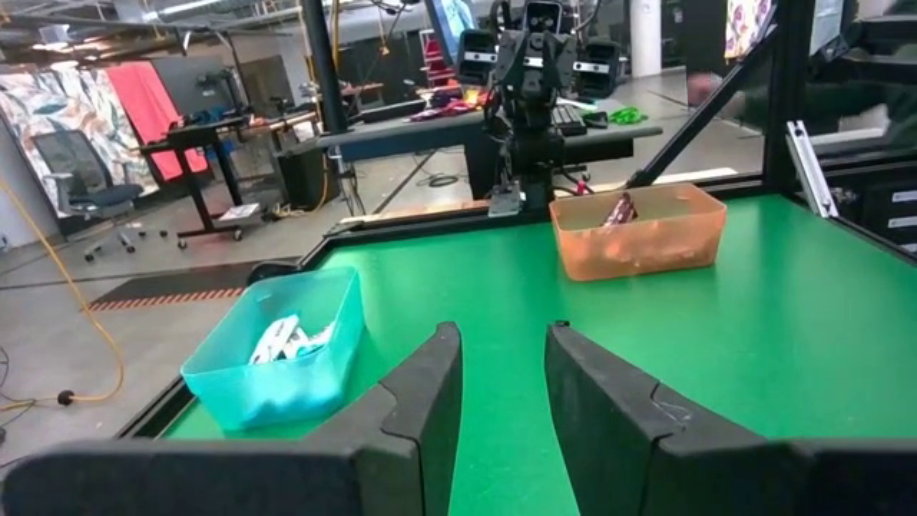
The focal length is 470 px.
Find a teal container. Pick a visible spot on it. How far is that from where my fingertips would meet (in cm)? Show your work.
Where the fingertips would meet: pixel (505, 343), depth ≈ 11.0 cm
Teal container: pixel (260, 394), depth ≈ 37.6 cm
Forward = object depth - fingertip depth = 37.6 - 11.0 = 26.6 cm
Right of the fingertips ≈ -17.5 cm
Down from the fingertips ≈ 8.9 cm
Total distance = √(forward² + right² + down²) = √(26.6² + (-17.5)² + 8.9²) = 33.1 cm
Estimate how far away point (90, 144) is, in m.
4.605
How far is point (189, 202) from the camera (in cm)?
505.6
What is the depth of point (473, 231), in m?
0.760
